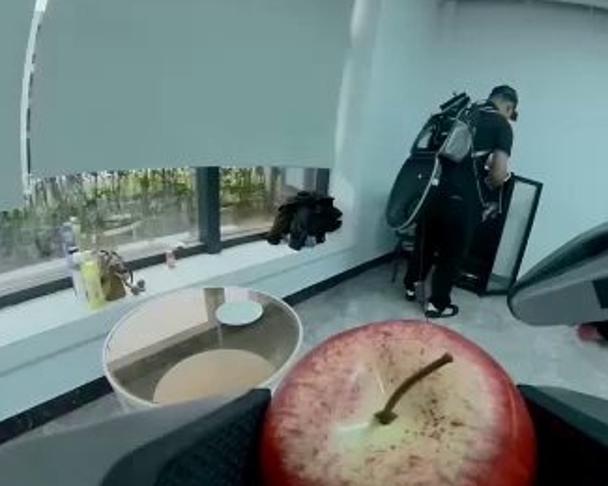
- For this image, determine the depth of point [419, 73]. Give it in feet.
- 8.2ft
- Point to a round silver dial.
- not found
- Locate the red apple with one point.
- [399, 451]
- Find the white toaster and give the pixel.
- can't see any white toaster
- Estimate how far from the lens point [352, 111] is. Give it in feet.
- 7.2ft
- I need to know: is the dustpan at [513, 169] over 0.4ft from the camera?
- not in view
